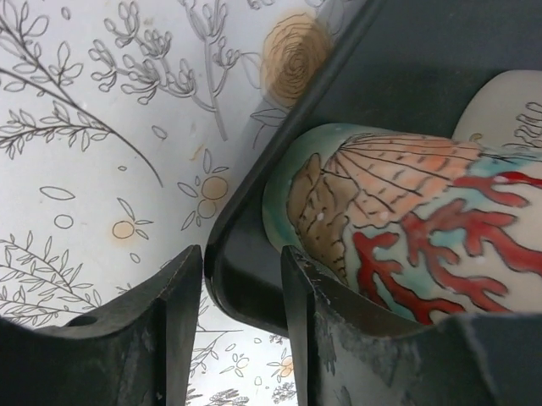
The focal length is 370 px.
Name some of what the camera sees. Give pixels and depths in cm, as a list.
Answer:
- coral-patterned mug (423,228): 10.5 cm

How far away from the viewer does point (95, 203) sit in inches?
5.24

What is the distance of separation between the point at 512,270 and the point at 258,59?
0.375ft

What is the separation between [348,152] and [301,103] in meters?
0.030

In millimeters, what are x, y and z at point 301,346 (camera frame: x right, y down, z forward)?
(8, 39, 100)

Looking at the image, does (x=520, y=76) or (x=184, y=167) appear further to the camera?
(x=520, y=76)

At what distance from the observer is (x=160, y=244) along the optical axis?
15.5 cm

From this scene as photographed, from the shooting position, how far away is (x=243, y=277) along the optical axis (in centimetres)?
18.3

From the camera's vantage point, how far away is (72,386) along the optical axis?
0.043 meters

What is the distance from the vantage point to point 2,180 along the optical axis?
11.3cm

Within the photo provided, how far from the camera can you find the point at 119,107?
0.415 ft

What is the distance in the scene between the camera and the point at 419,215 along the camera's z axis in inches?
4.24

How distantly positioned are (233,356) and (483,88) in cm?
22.8

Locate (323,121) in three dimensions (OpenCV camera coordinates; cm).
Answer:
(2.5, -3.9, 17.8)

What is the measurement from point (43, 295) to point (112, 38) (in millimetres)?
99

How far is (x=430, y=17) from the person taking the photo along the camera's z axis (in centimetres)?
19.6

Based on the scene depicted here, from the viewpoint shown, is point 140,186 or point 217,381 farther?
point 217,381

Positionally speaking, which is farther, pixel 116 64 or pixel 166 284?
pixel 116 64
